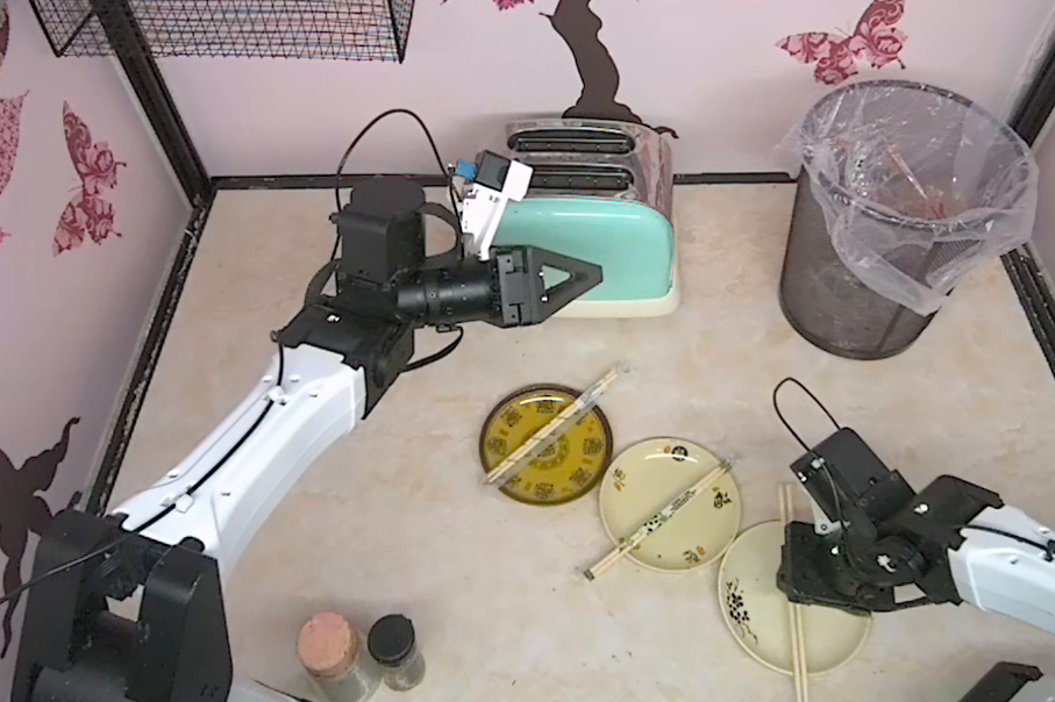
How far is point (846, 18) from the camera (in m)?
1.100
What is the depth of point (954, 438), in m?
0.978
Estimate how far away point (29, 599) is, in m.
0.434
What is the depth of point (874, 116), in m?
0.982
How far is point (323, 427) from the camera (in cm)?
56.2
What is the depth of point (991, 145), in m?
0.928
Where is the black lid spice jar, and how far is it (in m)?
(392, 644), 0.733 m
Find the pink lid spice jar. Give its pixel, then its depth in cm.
(327, 640), 72.9 cm
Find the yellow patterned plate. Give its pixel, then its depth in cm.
(570, 468), 95.0 cm
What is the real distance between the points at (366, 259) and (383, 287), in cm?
2.5
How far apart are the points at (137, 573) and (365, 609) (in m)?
0.436
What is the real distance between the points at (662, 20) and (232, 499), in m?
0.820
